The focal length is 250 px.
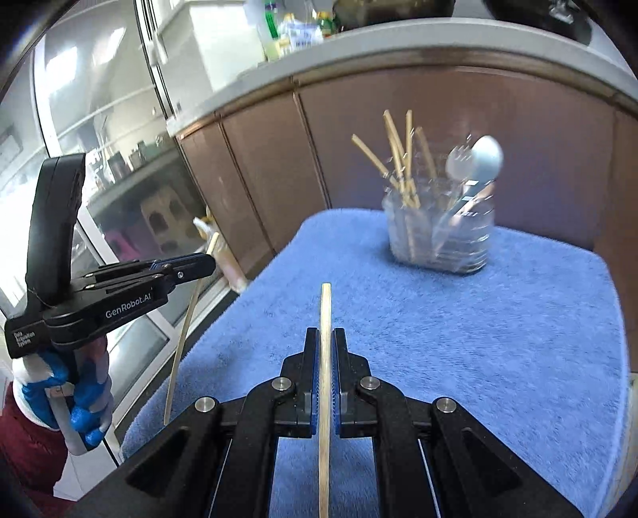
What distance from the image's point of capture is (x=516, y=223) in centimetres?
31.6

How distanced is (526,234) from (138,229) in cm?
222.2

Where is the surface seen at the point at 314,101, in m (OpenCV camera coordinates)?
(-0.019, -0.303, 0.360)

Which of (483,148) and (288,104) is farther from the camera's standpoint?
(288,104)

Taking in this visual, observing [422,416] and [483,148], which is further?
[483,148]

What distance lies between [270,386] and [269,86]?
0.506 meters

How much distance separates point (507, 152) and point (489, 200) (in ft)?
0.439

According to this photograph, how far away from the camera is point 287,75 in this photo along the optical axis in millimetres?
338

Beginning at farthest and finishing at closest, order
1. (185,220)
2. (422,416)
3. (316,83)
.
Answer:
(185,220) → (316,83) → (422,416)

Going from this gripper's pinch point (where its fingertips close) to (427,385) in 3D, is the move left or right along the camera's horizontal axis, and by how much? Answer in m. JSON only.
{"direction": "right", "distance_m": 0.096}

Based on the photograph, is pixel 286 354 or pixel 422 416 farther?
pixel 286 354

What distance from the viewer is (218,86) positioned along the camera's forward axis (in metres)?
0.431

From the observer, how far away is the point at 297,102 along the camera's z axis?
14.83 inches

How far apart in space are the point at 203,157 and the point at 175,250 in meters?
1.530

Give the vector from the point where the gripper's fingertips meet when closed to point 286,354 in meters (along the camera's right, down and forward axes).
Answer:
(-0.046, 0.059, 0.141)

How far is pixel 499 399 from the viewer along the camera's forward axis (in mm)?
163

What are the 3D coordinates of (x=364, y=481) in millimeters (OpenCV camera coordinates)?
(33, 176, 148)

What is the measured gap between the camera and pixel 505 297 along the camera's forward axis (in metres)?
0.241

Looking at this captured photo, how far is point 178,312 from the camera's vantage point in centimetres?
102.5

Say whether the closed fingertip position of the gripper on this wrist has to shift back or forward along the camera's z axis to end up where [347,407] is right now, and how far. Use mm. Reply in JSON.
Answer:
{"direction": "back", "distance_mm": 58}

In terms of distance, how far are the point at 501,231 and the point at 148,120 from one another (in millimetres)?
2460

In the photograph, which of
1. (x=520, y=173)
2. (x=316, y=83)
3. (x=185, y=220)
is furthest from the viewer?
(x=185, y=220)

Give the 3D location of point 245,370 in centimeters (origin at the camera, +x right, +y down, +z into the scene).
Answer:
(-9.4, 11.8, 26.5)

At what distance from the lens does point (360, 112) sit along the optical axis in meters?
0.340

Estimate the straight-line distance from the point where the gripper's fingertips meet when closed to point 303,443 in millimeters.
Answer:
138

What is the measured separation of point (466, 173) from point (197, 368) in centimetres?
38.8

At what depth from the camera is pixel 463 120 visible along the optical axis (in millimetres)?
264
